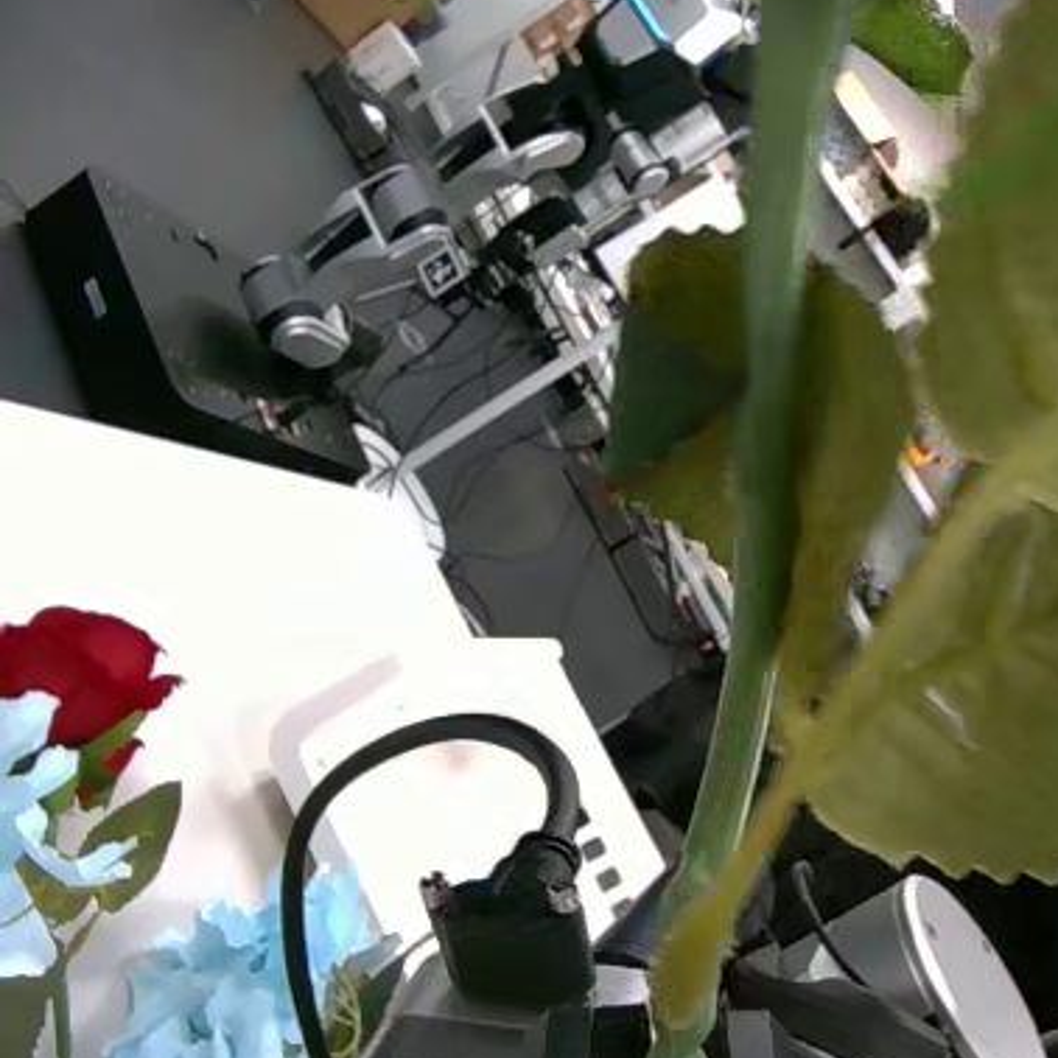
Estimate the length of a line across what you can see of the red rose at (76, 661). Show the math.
Physical span ≈ 6.1 cm
Edge pixels: (48, 610), (112, 728)
Span in the image = √((112 - 48)² + (728 - 610)²) = 134 px
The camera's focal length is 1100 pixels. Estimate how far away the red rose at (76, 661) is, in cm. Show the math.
Distance = focal length × physical span / span in the image = 1100 × 6.1 / 134 = 50.1 cm
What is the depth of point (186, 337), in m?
2.129
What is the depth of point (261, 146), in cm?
369.5
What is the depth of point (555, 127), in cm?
220.3
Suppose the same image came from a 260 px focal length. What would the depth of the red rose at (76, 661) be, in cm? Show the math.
Distance = focal length × physical span / span in the image = 260 × 6.1 / 134 = 11.8 cm
